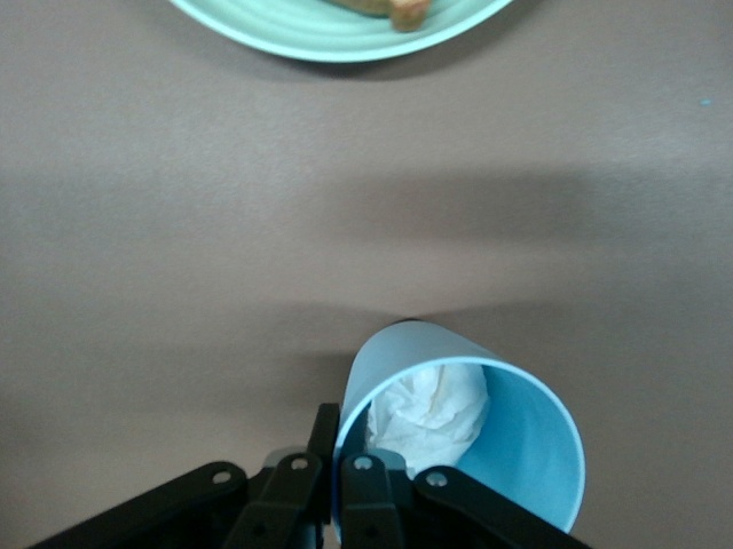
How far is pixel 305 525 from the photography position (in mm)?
98

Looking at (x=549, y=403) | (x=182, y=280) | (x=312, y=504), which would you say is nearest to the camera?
(x=312, y=504)

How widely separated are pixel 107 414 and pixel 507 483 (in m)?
0.194

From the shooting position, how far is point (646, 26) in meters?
0.175

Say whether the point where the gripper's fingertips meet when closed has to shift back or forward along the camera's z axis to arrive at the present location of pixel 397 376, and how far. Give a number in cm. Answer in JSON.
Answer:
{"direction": "back", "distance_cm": 3.6}

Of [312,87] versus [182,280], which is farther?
[182,280]

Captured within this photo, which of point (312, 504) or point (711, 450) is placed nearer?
point (312, 504)

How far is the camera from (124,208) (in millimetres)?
200

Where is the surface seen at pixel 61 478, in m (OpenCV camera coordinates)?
(-0.164, 0.106, 0.233)

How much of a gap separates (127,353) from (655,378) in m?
0.253

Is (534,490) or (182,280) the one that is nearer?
(534,490)

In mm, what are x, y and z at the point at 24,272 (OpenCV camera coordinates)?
(-164, -3, 209)

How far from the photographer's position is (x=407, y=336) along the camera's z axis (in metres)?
0.174

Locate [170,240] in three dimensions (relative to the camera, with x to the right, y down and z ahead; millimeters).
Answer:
(-92, -18, 203)

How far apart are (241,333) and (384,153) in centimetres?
10.6

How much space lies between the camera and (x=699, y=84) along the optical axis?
0.179 m

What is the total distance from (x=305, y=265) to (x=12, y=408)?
0.171 metres

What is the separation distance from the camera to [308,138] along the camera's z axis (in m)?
0.190

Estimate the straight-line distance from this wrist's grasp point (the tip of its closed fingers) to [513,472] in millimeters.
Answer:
66

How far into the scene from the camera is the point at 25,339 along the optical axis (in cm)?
21.7

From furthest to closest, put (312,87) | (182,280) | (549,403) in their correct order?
(182,280), (312,87), (549,403)

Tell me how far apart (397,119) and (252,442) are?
0.170m

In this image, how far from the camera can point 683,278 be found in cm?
19.6

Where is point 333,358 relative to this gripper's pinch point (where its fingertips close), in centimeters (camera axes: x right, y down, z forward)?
(-0.7, -2.5, 4.7)

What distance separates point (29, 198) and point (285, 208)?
0.119 metres

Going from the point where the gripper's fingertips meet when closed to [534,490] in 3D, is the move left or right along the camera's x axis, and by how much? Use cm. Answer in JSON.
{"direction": "right", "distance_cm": 6.7}

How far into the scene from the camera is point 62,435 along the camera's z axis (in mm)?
227
